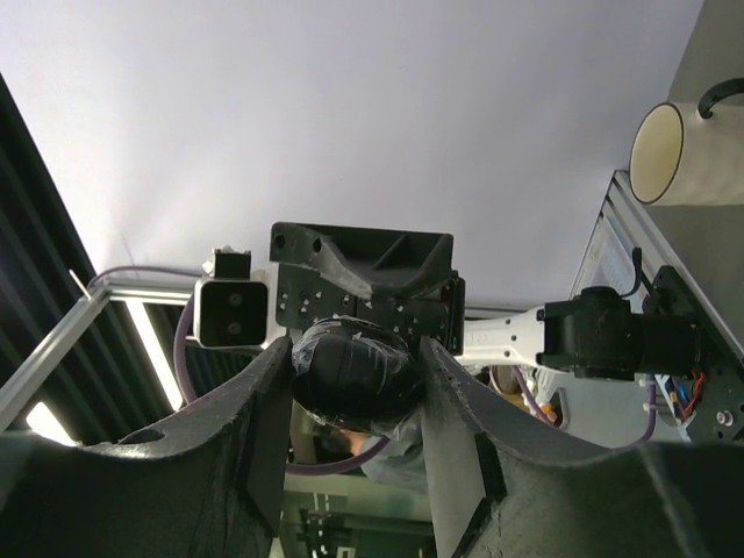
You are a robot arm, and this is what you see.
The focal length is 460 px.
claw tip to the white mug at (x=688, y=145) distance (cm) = 36.0
